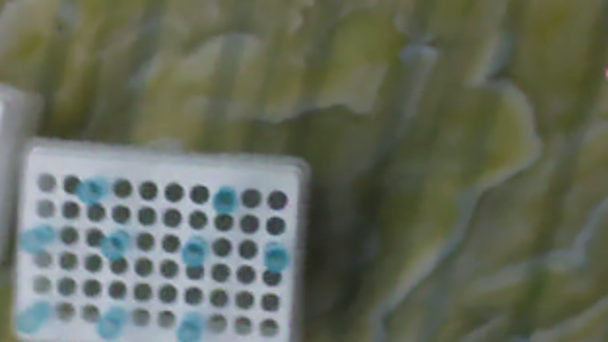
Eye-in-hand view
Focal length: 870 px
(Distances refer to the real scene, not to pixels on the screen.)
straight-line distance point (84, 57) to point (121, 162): 78 mm
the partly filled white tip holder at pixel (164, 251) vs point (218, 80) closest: The partly filled white tip holder at pixel (164, 251)
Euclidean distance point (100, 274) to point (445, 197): 164 mm
